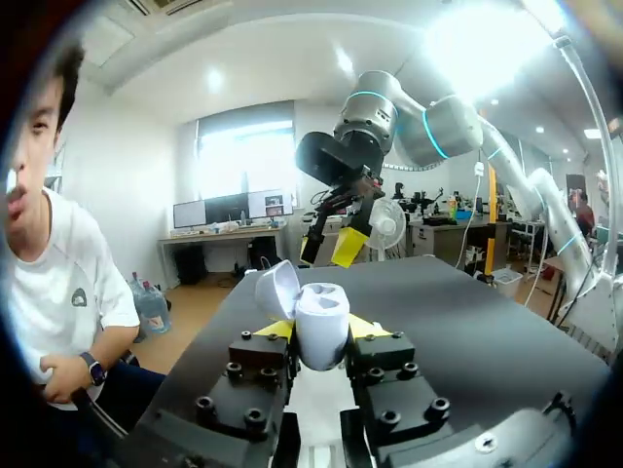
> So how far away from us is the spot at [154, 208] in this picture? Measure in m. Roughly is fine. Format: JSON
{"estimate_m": 2.0}
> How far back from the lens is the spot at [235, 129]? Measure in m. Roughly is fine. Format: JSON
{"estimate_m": 2.6}
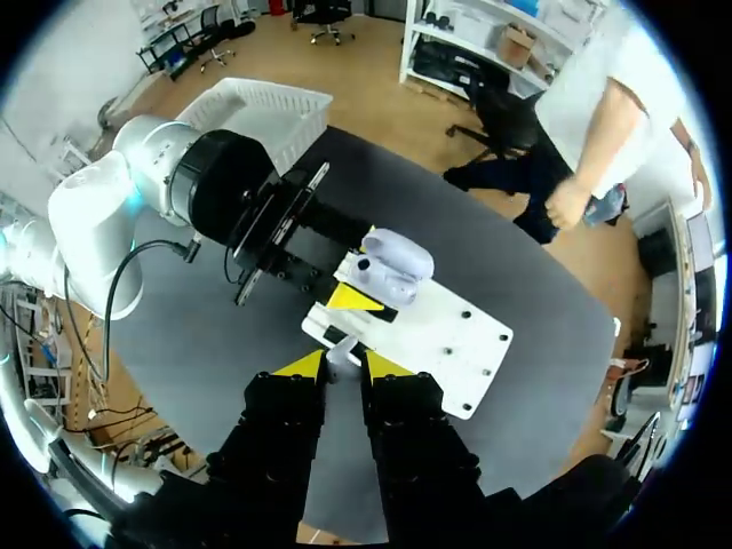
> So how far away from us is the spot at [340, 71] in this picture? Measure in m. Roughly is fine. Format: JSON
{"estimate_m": 1.6}
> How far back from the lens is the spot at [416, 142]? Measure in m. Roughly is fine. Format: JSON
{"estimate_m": 1.3}
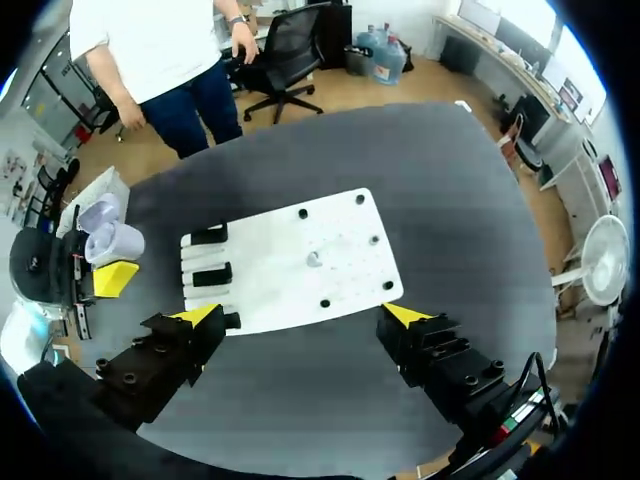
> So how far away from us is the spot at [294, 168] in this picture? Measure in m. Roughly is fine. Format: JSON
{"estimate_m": 0.3}
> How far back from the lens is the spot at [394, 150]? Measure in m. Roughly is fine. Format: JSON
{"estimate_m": 0.3}
